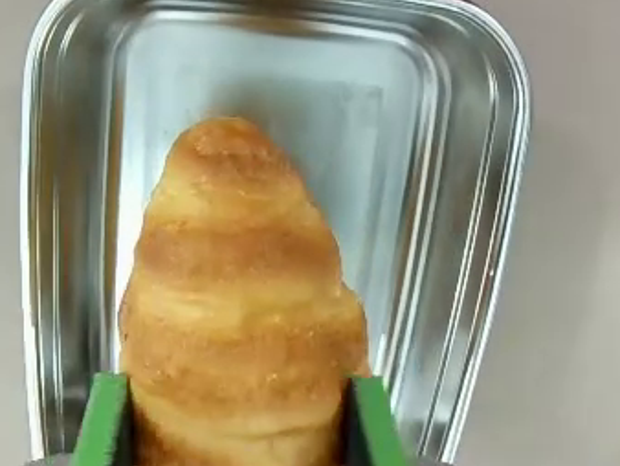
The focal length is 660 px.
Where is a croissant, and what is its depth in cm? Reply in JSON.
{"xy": [239, 340], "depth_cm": 12.1}
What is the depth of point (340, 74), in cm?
20.4
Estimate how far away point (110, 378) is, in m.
0.133
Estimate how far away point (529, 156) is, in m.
0.215
